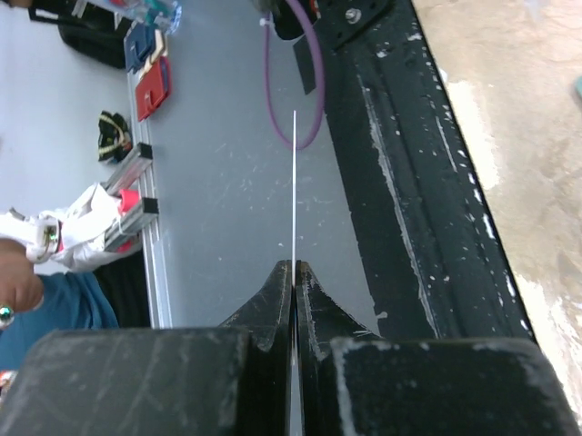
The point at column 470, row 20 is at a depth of 26.6cm.
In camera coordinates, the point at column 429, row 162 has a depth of 28.3cm.
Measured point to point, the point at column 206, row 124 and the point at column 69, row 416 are 53.2cm apart.
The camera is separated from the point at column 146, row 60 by 65.0cm.
